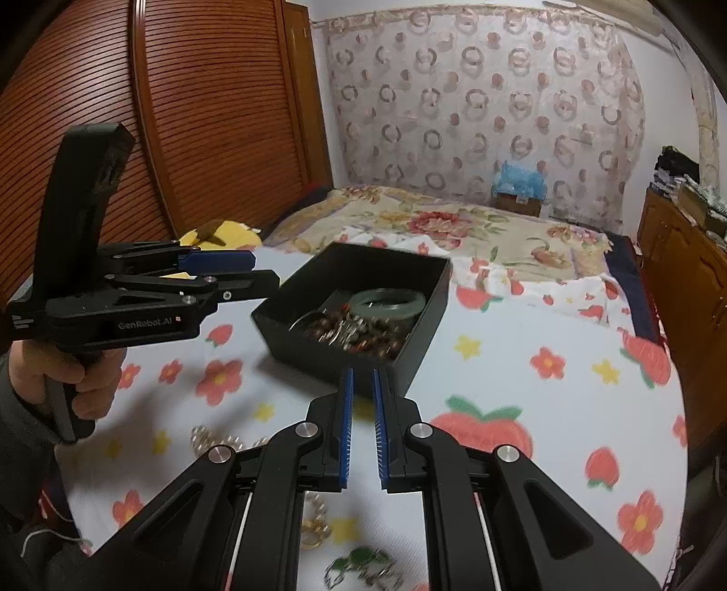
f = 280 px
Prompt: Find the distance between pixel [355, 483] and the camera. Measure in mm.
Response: That's 157 mm.

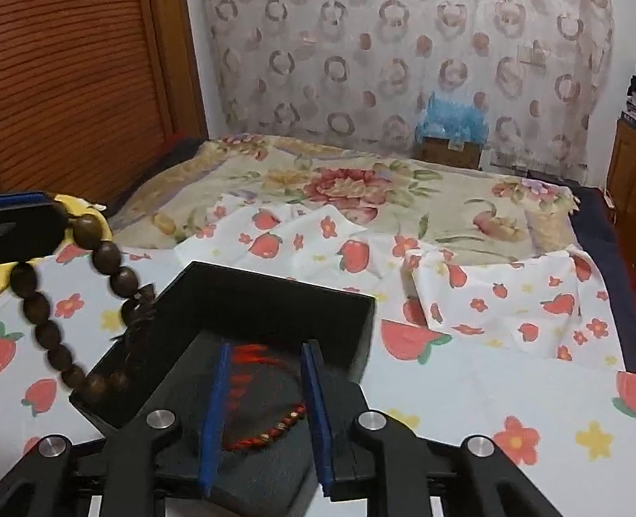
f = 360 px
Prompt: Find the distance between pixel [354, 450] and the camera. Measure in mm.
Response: That's 72 mm.

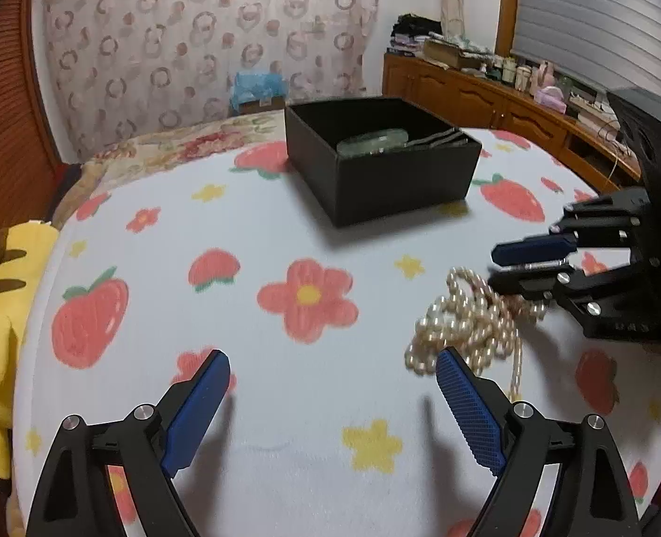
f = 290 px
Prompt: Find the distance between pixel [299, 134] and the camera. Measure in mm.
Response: That's 220 mm.

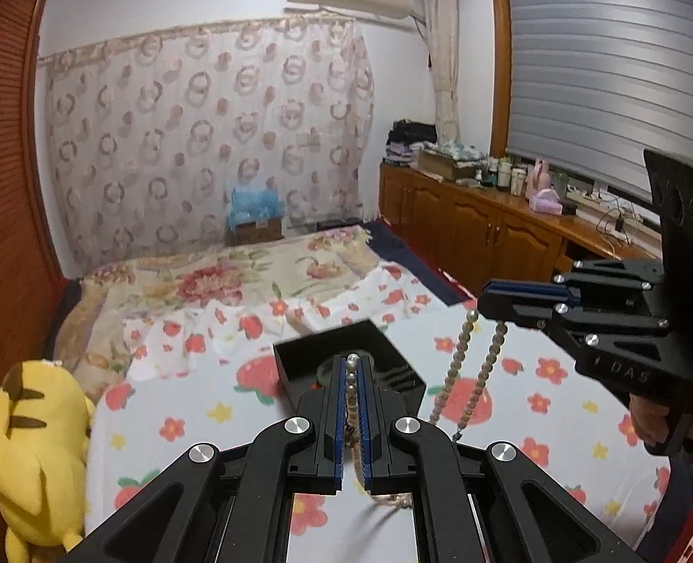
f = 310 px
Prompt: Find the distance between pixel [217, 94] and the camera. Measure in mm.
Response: That's 1569 mm.

